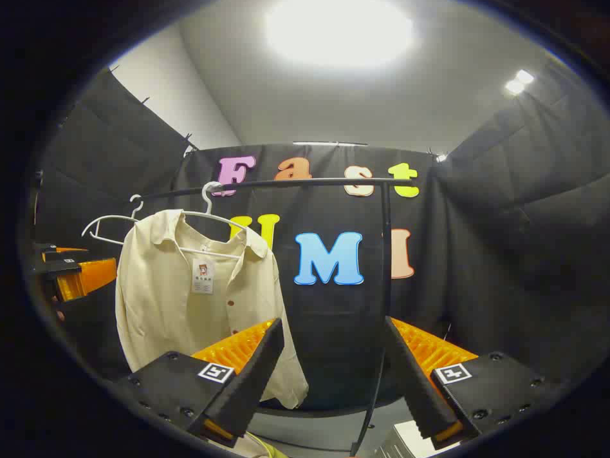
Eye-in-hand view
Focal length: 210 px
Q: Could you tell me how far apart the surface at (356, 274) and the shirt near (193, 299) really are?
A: It's about 30.4 inches.
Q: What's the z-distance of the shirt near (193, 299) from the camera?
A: It's roughly 16.0 inches from the lens.
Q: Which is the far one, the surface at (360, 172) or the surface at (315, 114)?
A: The surface at (315, 114) sits farther back.
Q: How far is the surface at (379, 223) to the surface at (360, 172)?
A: My estimate is 15.1 inches.
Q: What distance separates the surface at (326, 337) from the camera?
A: About 34.2 inches.
